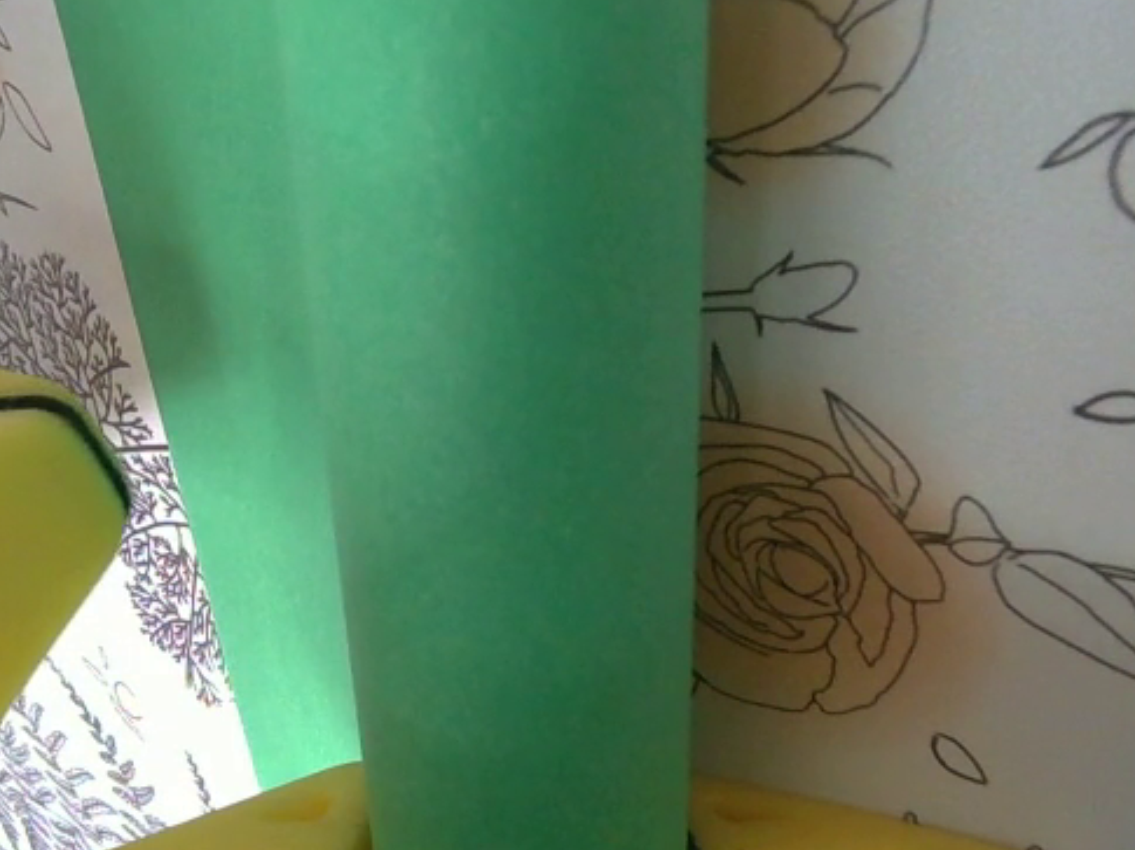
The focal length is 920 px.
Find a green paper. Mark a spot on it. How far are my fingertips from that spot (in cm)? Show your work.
Where the fingertips would meet: at (533, 797), depth: about 9.3 cm
Green paper: at (497, 50), depth: about 4.8 cm
Ahead = object depth - fingertip depth = 4.8 - 9.3 = -4.5 cm
Right of the fingertips: about -0.2 cm
Down from the fingertips: about -5.7 cm
Distance = sqrt(ahead^2 + right^2 + down^2) = sqrt((-4.5)^2 + (-0.2)^2 + (-5.7)^2) = 7.3 cm
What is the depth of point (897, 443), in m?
0.063
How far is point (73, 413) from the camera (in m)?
0.087
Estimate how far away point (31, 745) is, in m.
0.197
